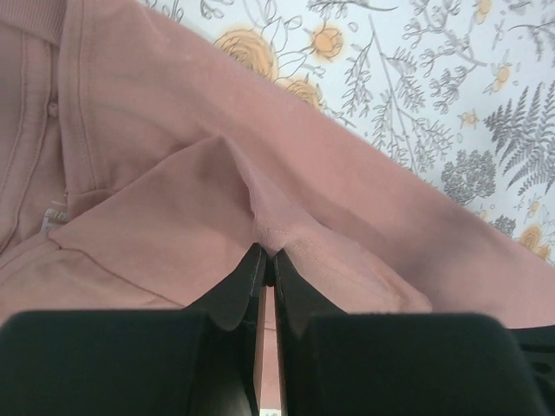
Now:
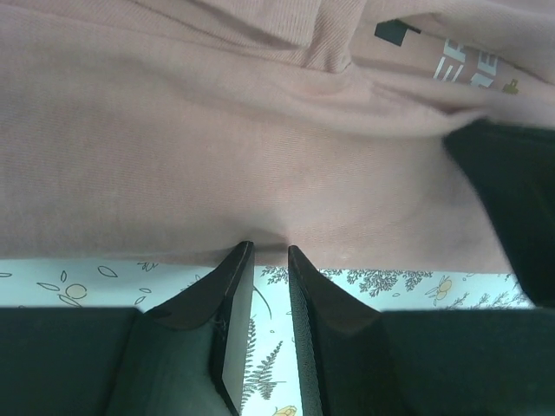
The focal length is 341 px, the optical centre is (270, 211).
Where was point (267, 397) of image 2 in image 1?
out of view
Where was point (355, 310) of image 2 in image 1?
on the gripper
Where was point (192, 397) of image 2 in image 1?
on the gripper
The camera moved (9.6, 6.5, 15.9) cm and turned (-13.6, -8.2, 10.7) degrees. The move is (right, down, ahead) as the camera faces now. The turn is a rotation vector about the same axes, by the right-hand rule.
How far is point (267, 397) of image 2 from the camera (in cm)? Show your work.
In image 1: out of view, so can't triangulate
Depth by eye ≈ 20.6 cm
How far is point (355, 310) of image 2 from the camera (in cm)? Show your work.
In image 1: it moves with the camera, so can't triangulate
Depth by eye ≈ 7.7 cm
